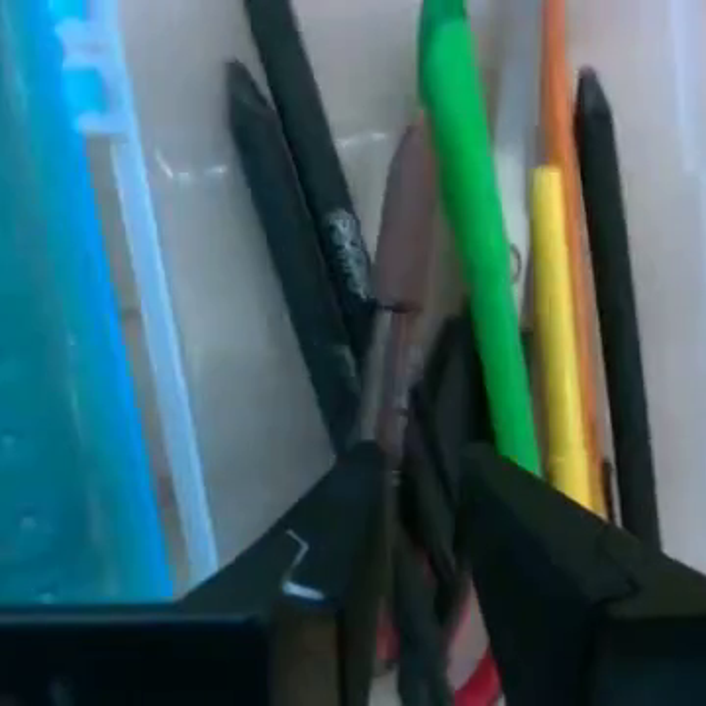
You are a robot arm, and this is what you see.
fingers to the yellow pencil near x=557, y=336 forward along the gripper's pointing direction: 57 millimetres
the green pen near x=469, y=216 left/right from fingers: Right 13 millimetres
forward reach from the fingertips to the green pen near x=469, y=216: 47 millimetres
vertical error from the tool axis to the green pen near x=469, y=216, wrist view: Up 37 millimetres
